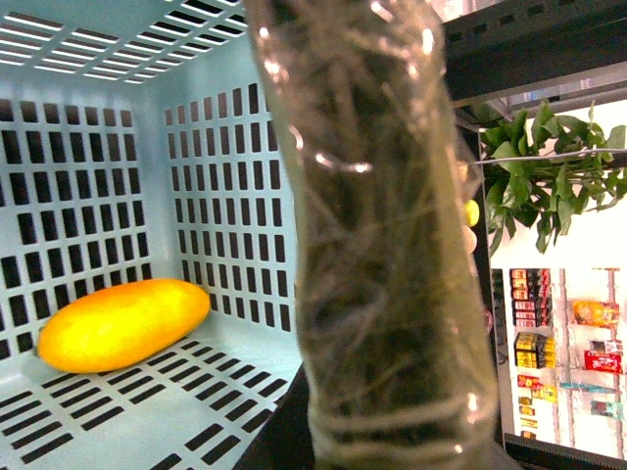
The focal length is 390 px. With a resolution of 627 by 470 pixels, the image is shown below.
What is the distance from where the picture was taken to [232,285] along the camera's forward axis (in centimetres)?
32.6

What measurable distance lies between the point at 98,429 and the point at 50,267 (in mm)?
128

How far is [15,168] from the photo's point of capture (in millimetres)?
264

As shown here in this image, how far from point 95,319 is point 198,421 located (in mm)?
108

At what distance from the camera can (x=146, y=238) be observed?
0.342 m

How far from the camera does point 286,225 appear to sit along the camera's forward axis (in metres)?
0.285

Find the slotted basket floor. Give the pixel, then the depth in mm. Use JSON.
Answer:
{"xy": [148, 401], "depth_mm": 244}

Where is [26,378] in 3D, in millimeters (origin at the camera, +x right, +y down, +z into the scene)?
(-206, 104, 263)

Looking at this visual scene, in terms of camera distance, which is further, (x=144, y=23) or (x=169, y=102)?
(x=169, y=102)

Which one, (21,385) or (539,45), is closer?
(21,385)

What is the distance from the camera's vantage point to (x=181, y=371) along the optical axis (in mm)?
273

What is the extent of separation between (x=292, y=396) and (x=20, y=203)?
28.6 cm

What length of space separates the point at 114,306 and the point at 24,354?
68 mm

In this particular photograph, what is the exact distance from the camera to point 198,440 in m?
0.213

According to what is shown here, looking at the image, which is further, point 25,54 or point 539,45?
point 539,45

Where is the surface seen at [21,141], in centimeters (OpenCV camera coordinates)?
(-21.1, -6.3, 26.7)

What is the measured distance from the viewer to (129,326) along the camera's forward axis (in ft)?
0.910

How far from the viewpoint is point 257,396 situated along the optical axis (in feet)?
0.802
